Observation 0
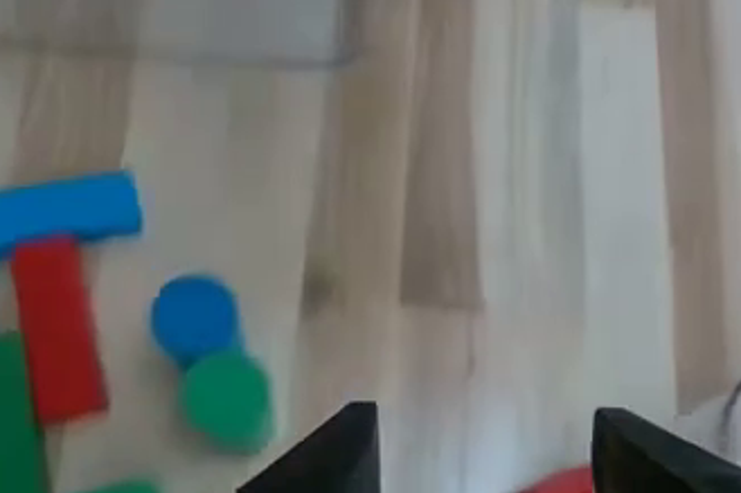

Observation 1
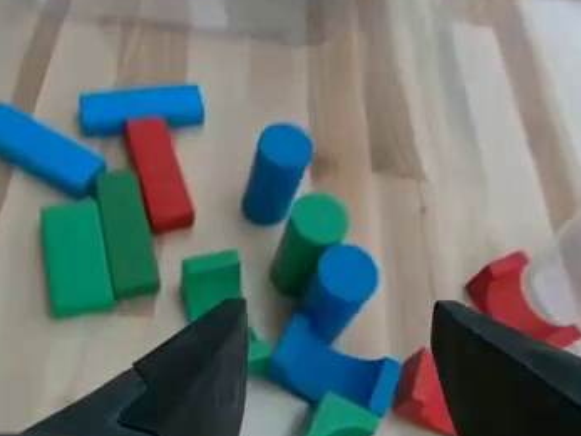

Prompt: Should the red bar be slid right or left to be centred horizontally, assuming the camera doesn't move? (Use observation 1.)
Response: Right.

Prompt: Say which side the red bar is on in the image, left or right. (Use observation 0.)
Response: Left.

